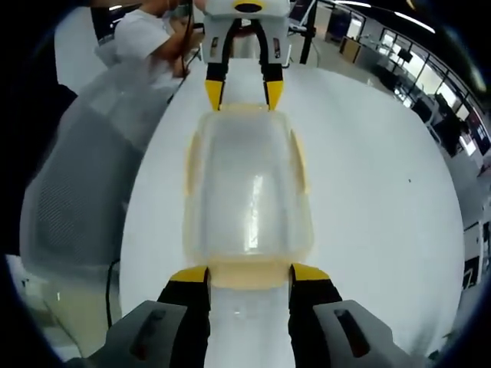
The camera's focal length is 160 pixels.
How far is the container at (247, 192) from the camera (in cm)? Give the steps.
Actual size ~ 16.3 cm
Edge pixels: (185, 197), (308, 197)
Size in pixels = 308 - 185 = 123 px
Distance = focal length * actual size / size in pixels = 160 * 16.3 / 123 = 21.2 cm
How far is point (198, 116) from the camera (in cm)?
29.9
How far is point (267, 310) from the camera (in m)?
0.163
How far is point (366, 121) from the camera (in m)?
0.328
